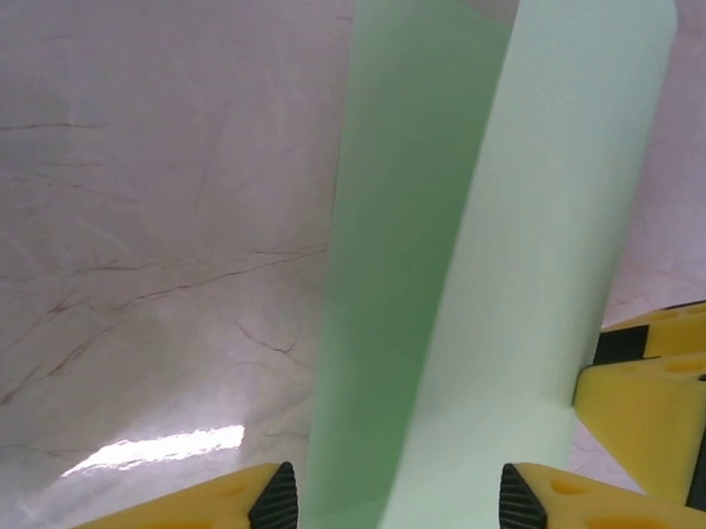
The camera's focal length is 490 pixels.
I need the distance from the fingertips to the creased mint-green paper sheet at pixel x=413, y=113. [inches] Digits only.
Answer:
3.7
